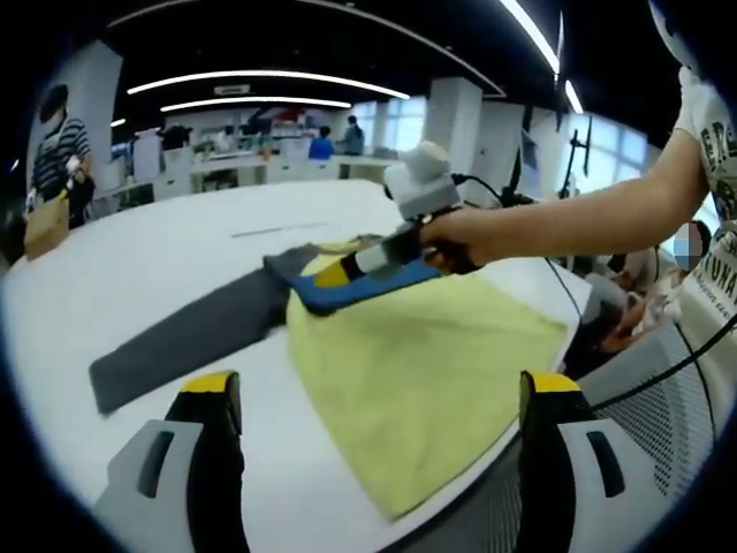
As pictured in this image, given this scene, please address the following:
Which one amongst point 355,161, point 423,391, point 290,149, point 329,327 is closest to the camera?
point 423,391

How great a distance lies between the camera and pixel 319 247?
45.4cm

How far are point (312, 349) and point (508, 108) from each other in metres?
5.416

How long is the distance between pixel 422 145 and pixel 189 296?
0.363 metres

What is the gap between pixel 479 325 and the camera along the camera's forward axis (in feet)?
1.018

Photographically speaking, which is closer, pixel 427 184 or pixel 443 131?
pixel 427 184

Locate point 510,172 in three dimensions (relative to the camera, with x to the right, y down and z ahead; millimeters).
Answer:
(2577, -1936, 3992)

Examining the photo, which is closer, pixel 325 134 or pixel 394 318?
pixel 394 318

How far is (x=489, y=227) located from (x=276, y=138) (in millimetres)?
6137

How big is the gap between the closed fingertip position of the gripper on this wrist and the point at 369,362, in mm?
121

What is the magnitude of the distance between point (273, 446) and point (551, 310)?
1.502 ft

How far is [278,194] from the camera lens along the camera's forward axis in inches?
32.68

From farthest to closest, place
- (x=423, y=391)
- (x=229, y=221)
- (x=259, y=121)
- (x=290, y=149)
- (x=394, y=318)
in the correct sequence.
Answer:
(x=259, y=121)
(x=290, y=149)
(x=229, y=221)
(x=394, y=318)
(x=423, y=391)

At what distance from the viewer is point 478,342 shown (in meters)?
0.280

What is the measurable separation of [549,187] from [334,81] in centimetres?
487.5

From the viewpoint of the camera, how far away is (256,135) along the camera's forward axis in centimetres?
460.0

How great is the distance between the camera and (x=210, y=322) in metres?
0.244

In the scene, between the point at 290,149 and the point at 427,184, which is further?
the point at 290,149

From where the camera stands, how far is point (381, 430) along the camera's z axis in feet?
0.567

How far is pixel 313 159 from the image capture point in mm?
2436

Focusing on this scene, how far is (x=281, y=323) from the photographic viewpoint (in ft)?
0.887

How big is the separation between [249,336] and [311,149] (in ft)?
8.626

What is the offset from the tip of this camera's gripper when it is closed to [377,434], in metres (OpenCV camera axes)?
(0.001, 0.083, 0.044)

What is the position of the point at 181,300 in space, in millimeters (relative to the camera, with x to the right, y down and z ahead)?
(-281, 41, 264)

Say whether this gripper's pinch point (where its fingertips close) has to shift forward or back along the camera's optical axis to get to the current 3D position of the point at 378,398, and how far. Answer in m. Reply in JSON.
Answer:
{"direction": "forward", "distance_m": 0.077}

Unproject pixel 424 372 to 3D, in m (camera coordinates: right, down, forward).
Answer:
(0.047, 0.103, 0.233)

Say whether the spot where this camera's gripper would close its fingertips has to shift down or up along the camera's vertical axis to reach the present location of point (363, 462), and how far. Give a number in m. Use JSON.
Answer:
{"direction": "down", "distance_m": 0.095}
